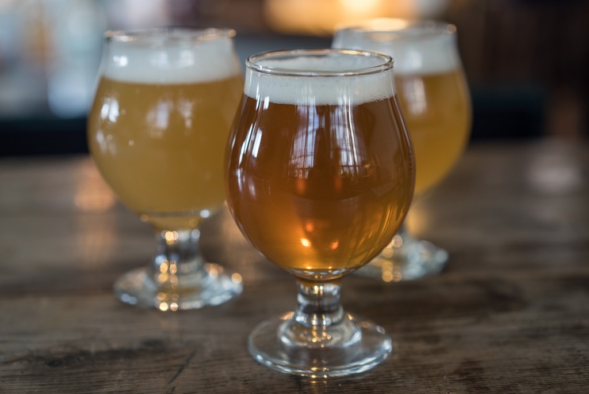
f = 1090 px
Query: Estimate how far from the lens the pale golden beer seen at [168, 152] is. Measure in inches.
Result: 24.0 inches.
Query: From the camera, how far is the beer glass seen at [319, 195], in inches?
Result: 20.1 inches.
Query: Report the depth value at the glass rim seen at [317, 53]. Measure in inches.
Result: 22.0 inches.
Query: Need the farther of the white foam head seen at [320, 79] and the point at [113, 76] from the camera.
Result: The point at [113, 76].
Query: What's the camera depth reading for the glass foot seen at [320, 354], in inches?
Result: 21.6 inches.
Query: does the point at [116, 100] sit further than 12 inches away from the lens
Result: Yes.
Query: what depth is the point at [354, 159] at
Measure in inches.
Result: 20.1 inches.
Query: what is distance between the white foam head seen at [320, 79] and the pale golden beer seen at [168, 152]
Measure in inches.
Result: 5.3 inches.
